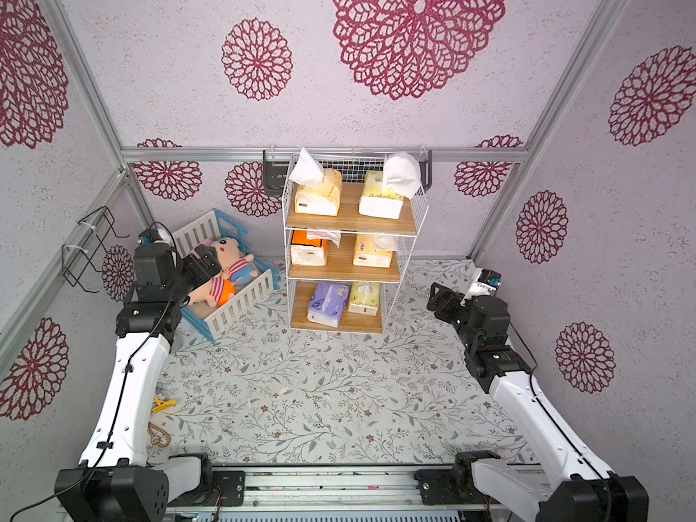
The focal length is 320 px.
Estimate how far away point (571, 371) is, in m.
0.834
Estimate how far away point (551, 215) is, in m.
0.897
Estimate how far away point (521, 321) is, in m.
1.023
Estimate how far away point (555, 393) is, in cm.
87.6
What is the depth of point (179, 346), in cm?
98.8
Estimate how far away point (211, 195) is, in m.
1.078
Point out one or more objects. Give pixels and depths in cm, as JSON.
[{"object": "orange tissue pack", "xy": [308, 247], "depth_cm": 83.1}, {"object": "pale yellow tissue pack", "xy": [376, 250], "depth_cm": 83.7}, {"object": "yellow-green tissue box", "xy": [384, 192], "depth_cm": 71.7}]
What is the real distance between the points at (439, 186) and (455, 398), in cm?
66.4
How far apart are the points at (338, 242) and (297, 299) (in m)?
0.314
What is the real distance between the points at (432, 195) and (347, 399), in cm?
72.3
